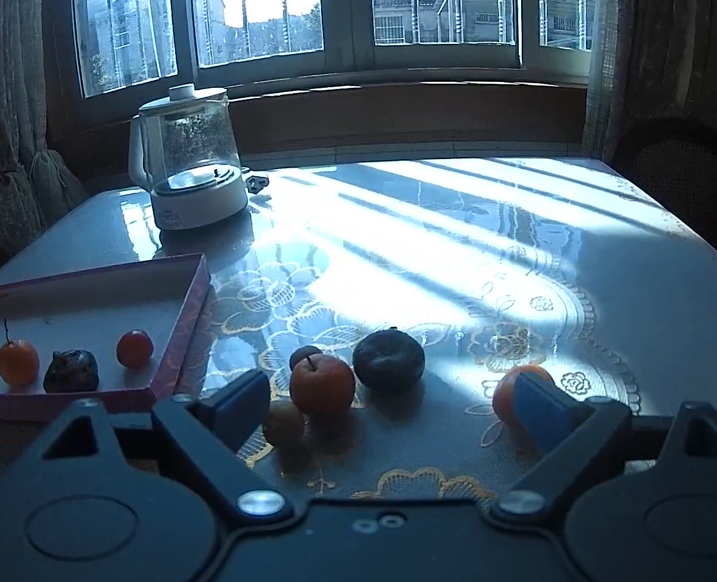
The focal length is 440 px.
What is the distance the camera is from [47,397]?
246 mm

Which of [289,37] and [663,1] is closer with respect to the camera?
[663,1]

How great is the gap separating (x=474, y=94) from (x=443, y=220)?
664mm

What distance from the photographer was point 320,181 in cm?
65.0

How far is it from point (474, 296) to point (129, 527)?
1.107ft

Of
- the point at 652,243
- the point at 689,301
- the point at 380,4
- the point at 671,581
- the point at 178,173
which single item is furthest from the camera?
the point at 380,4

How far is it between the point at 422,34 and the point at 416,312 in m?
1.016

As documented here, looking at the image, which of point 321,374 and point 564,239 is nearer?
point 321,374

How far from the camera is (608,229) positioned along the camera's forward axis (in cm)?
44.1

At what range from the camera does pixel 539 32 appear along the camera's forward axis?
929 millimetres

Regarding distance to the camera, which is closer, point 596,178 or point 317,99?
point 596,178

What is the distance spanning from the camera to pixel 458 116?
3.348 ft

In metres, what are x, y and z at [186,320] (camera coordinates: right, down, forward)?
(-0.137, 0.024, 0.333)

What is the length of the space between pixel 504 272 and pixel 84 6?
1498 mm

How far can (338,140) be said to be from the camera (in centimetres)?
108.9

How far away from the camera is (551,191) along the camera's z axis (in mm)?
547

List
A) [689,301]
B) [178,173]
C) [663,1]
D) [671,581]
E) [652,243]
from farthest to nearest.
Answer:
1. [663,1]
2. [178,173]
3. [652,243]
4. [689,301]
5. [671,581]

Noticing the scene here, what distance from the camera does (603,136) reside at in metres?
0.901

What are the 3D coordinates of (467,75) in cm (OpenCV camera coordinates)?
(27.3, -55.6, 101.6)

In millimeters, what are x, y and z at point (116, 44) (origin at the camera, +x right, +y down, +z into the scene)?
(-771, -745, 1063)

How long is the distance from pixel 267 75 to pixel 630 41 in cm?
95.0

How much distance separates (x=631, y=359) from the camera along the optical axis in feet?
0.879

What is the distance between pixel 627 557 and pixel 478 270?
36.6 cm
